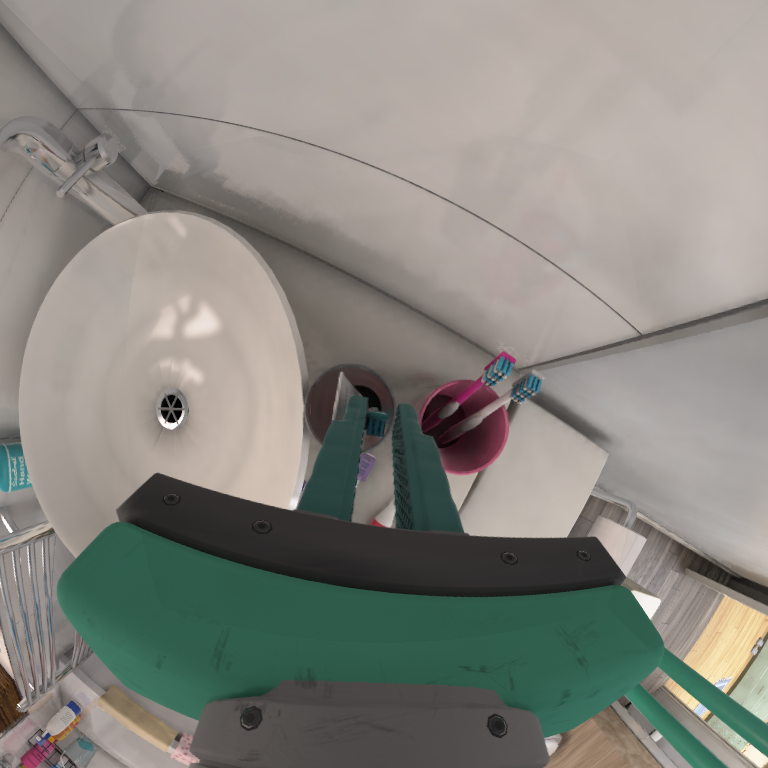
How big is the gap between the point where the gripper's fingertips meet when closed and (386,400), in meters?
0.07

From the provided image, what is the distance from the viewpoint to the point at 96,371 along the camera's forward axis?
324mm

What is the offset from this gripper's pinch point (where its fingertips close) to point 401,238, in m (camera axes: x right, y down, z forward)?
(0.016, -0.135, 0.033)

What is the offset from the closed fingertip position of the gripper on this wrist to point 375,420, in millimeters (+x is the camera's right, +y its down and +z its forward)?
(-3, 0, -16)

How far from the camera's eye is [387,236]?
24.8cm

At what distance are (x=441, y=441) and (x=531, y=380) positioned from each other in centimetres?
17.2

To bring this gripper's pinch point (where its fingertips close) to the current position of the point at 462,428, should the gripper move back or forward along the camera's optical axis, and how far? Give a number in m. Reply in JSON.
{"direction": "forward", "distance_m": 0.099}

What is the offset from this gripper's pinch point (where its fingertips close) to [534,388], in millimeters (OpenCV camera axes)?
(101, -18, -6)

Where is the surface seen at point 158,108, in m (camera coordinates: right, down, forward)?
(-0.195, -0.238, 0.164)

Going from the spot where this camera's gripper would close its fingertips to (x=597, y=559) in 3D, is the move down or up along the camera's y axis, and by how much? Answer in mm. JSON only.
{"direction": "down", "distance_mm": 27}

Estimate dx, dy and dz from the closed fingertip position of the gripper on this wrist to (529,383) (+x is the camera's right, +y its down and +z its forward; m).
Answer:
(0.098, -0.022, -0.005)

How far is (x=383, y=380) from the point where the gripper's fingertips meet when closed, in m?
0.04

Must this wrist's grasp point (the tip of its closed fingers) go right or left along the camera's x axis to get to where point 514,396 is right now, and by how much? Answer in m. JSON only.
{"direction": "right", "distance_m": 0.094}

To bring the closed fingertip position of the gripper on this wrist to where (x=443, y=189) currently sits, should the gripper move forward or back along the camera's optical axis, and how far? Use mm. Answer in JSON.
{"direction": "back", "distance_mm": 47}

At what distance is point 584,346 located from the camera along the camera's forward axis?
23.1 cm

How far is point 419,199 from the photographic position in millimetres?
180

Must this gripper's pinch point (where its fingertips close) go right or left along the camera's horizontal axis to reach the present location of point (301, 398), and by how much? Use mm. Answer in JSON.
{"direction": "left", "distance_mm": 59}

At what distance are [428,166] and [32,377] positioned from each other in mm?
492

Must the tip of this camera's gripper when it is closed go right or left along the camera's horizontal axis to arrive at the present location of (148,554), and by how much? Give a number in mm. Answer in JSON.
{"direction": "left", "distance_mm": 43}
